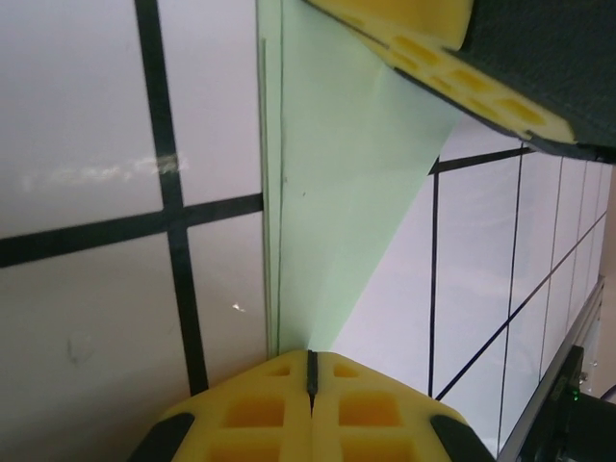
Prompt: What's the z-distance of the paper at (347, 192) from the camera (cm)?
Response: Somewhere near 10.2cm.

Prompt: Of pixel (336, 212) and pixel (440, 61), which lies nearer to the camera?
Response: The nearer one is pixel (440, 61).

Prompt: How far does the camera sit from pixel (105, 389) (cm)?
Response: That's 6.3cm.

Prompt: Now determine: pixel (450, 91) or pixel (487, 386), which is farther from the camera?
Response: It's pixel (487, 386).

Prompt: What distance separates the paper at (347, 192) from pixel (456, 231) (cm)?
Response: Around 7.5cm.

Prompt: If you measured straight from pixel (487, 386) to pixel (336, 212) with a ruler, what would you get (cm)?
Response: About 17.6cm.

Prompt: Does pixel (456, 231) fall at a range of less than 30cm from the camera? Yes or no?
Response: yes

Prompt: Give me the range from the camera to pixel (435, 359). Report lengths in cm.
Response: About 15.7cm from the camera.

